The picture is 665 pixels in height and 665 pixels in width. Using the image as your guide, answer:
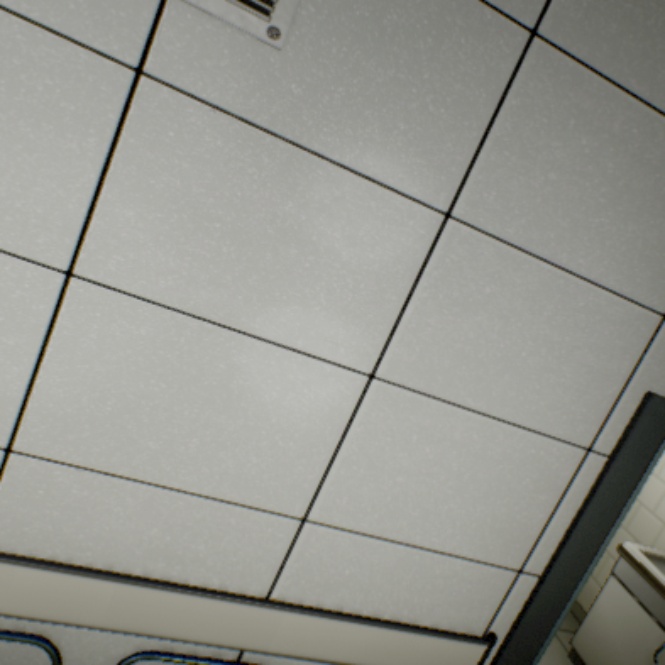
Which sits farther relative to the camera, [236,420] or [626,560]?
[626,560]

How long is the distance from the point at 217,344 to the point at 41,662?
108cm

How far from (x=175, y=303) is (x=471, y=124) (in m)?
0.87

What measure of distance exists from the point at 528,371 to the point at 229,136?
1.08m

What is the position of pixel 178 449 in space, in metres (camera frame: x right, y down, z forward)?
(-0.41, 0.31, 1.48)

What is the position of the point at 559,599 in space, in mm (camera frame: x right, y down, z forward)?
(798, 932, 1960)

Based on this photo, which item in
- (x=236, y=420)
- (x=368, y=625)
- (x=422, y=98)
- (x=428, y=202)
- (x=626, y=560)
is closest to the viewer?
(x=422, y=98)

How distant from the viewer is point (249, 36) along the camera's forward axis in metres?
1.17

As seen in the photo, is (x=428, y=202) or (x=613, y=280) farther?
(x=613, y=280)

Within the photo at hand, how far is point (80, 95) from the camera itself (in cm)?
115

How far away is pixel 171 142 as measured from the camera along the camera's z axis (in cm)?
122

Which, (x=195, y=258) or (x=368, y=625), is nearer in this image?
(x=195, y=258)

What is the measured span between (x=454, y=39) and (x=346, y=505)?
1.31 metres

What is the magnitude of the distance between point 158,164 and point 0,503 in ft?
3.15

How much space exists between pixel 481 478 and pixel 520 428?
20 cm

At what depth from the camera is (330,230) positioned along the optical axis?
4.47 feet

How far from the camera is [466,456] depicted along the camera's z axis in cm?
169

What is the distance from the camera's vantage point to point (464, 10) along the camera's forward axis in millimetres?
1245

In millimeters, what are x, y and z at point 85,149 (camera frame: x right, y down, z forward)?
(-548, -409, 1184)

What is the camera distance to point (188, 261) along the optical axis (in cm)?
131

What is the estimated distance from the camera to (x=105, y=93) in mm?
1154

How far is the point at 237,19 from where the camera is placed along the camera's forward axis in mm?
1140

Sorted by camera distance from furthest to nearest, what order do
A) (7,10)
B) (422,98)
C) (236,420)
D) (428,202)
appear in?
(236,420)
(428,202)
(422,98)
(7,10)
